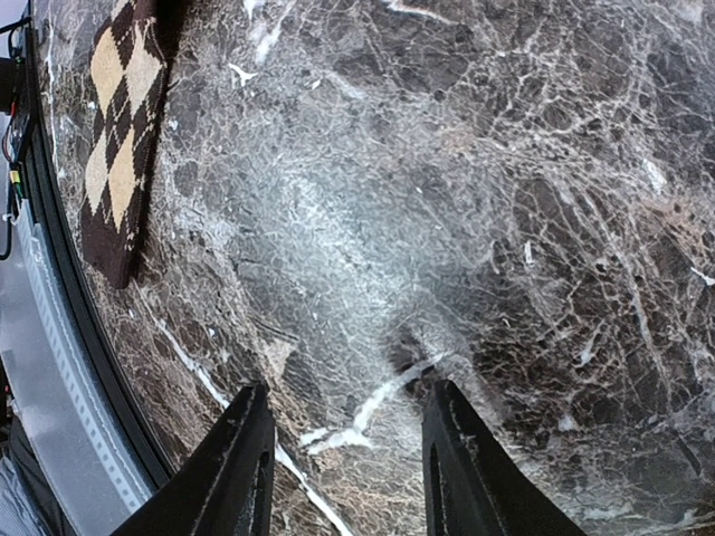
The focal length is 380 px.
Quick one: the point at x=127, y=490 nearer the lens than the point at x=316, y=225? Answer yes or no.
No
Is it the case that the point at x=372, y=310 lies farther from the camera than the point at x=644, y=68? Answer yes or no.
Yes
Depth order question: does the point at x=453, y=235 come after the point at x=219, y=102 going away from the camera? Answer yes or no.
No
